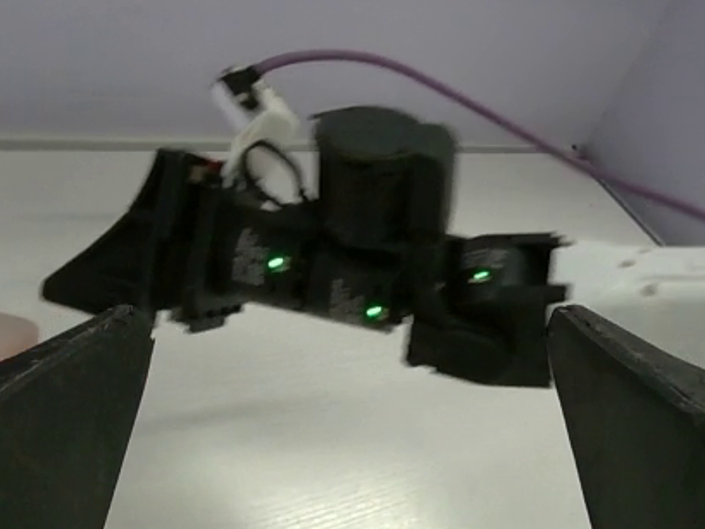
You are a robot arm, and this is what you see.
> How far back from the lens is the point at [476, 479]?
Depth: 55.7 cm.
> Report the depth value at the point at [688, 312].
The camera is 31.1 cm from the point at [688, 312].
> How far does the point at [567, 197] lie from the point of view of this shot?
93.8 cm or so.
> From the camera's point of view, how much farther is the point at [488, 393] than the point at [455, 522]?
by 10.5 cm
